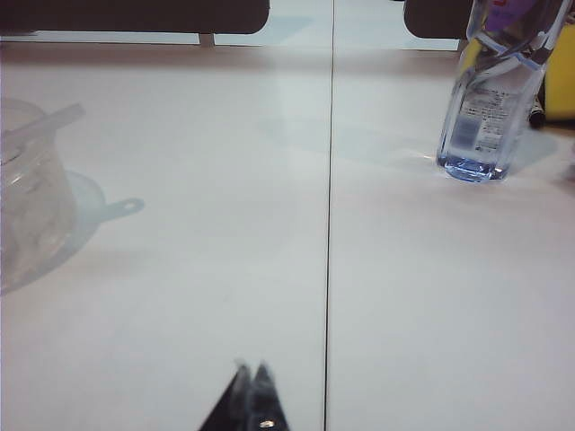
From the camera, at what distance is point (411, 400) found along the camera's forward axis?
205 millimetres

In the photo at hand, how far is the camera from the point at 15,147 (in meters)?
0.264

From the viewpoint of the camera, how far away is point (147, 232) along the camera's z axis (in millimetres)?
305

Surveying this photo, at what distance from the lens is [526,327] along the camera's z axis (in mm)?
239

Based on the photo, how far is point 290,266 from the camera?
0.908ft

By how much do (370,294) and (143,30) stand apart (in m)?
0.581

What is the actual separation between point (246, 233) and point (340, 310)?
0.095m

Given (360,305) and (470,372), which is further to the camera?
(360,305)

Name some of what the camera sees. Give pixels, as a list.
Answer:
- water bottle [490,100]

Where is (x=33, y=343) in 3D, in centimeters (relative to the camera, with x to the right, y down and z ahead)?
(-14.6, 7.3, 23.1)

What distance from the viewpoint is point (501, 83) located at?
1.018 feet

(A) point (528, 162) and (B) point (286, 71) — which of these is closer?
(A) point (528, 162)

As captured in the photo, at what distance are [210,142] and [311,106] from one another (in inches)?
5.30

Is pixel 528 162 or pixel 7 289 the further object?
pixel 528 162

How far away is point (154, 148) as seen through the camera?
402 millimetres

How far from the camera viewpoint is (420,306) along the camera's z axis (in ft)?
0.821

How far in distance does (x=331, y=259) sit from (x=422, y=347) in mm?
82

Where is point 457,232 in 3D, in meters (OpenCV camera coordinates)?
(0.122, 0.013, 0.304)
